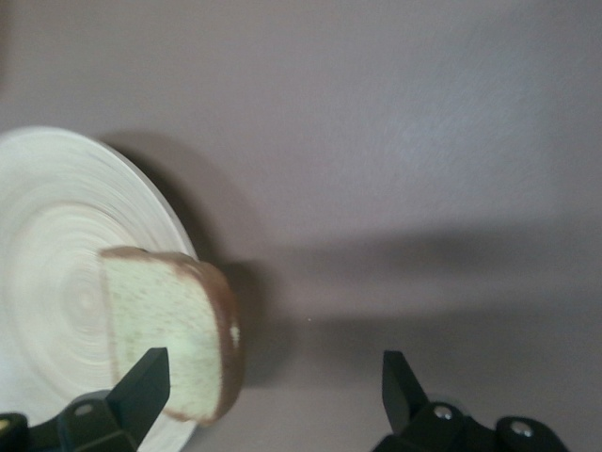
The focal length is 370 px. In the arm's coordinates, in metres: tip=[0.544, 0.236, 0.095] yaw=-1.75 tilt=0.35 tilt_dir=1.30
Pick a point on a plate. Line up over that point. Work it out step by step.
Plate: at (73, 198)
Going straight down, the gripper lands at: (334, 300)
Offset right in the image ≈ -0.218 m
Offset up in the image ≈ 0.074 m
Image right, in the arm's axes = (cos(yaw), sin(yaw)) = (cos(-1.75), sin(-1.75)) = (-0.178, -0.984)
Image up, in the arm's axes = (-sin(yaw), cos(yaw)) = (0.984, -0.178)
Move = offset right * image right + offset up * image up = -0.218 * (-0.178, -0.984) + 0.074 * (0.984, -0.178) = (0.112, 0.201) m
New position = tip + move = (0.544, 0.236) + (0.112, 0.201) = (0.656, 0.437) m
Distance to move = sqrt(0.112^2 + 0.201^2) = 0.230 m
Lined up to begin with (within 0.02 m)? 0.230 >= 0.02, so no
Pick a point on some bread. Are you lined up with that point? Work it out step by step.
Bread: at (170, 300)
Going straight down, the gripper lands at: (334, 300)
Offset right in the image ≈ -0.092 m
Offset up in the image ≈ 0.008 m
Image right, in the arm's axes = (cos(yaw), sin(yaw)) = (cos(-1.75), sin(-1.75)) = (-0.178, -0.984)
Image up, in the arm's axes = (-sin(yaw), cos(yaw)) = (0.984, -0.178)
Move = offset right * image right + offset up * image up = -0.092 * (-0.178, -0.984) + 0.008 * (0.984, -0.178) = (0.024, 0.089) m
New position = tip + move = (0.544, 0.236) + (0.024, 0.089) = (0.568, 0.325) m
Distance to move = sqrt(0.024^2 + 0.089^2) = 0.092 m
Lined up (within 0.02 m)? 0.092 >= 0.02, so no
